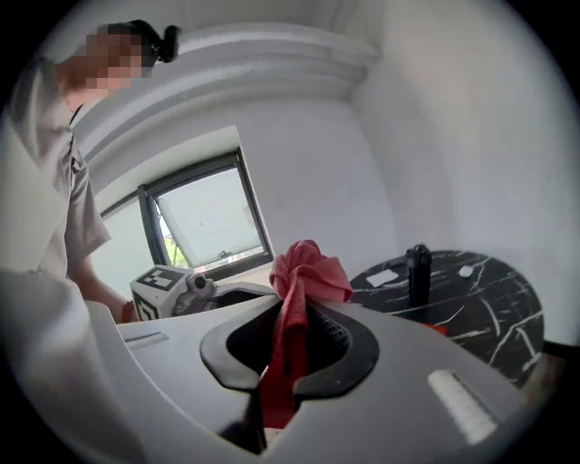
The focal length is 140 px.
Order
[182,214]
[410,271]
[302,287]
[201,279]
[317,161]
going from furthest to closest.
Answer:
[182,214]
[317,161]
[410,271]
[201,279]
[302,287]

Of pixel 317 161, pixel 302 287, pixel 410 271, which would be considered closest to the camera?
pixel 302 287

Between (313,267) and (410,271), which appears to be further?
(410,271)

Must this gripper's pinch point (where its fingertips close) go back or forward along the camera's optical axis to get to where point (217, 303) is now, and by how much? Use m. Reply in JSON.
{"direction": "forward", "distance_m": 0.061}

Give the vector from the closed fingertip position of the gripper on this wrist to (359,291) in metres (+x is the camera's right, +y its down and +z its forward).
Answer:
(0.331, 0.216, 0.450)

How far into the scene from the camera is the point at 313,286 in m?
0.100

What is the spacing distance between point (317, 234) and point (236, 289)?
718mm

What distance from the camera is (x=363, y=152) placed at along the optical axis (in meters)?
0.938

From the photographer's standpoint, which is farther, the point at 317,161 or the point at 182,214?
the point at 182,214

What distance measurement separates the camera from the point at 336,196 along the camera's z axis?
34.82 inches

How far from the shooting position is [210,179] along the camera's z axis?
3.261 feet

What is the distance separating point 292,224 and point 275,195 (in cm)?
19.7

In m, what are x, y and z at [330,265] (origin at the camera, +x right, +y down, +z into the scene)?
(0.032, 0.026, 0.100)

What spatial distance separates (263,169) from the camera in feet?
2.517

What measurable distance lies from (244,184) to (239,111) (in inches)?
20.84

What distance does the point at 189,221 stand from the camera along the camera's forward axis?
990 millimetres

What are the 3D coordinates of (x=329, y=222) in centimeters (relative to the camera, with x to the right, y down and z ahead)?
(26.9, -6.4, 87.4)

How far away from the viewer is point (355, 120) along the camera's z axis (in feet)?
3.012

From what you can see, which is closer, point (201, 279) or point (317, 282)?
point (317, 282)

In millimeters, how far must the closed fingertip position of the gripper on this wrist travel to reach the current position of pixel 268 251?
1004

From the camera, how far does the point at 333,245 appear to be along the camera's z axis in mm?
883

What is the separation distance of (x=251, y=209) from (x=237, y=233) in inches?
9.15

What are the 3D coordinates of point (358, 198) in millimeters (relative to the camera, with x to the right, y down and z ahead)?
(515, -252, 927)

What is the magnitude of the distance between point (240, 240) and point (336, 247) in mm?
761

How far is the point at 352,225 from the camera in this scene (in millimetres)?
918

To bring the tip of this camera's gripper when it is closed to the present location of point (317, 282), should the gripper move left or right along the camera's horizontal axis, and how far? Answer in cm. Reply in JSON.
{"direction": "right", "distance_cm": 3.0}

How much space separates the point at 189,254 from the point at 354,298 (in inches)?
48.02
